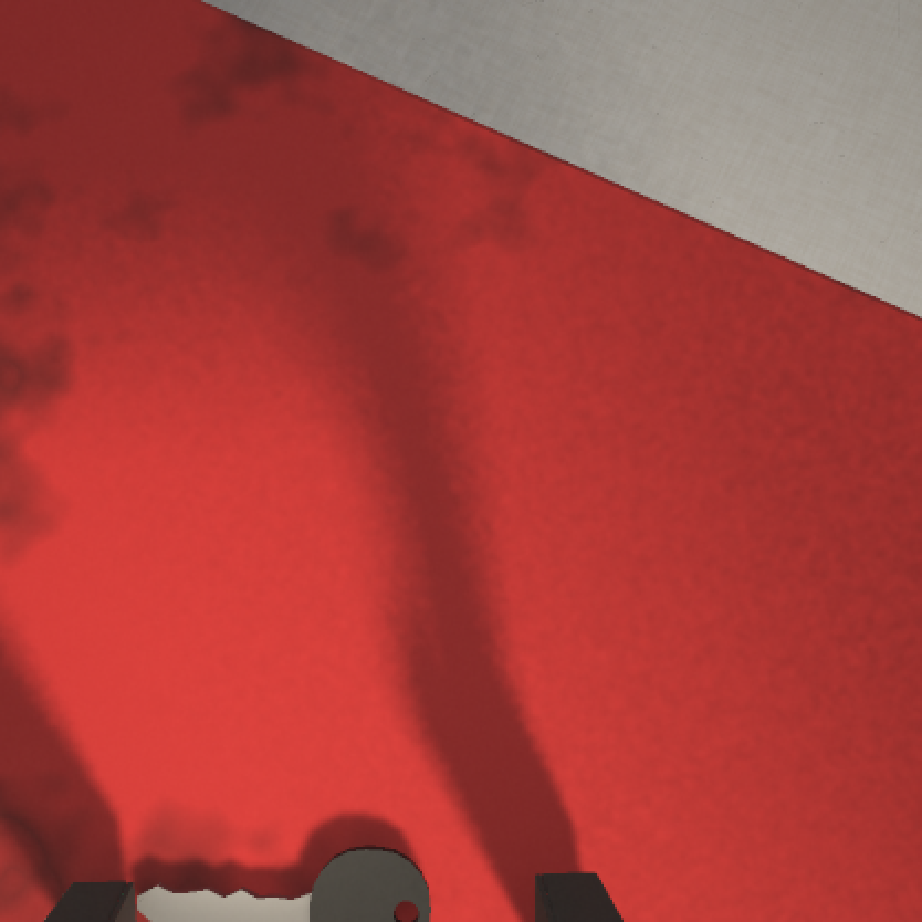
Reaching pixel 750,292 means the fingers travel 73 mm right, 98 mm up and 37 mm forward.
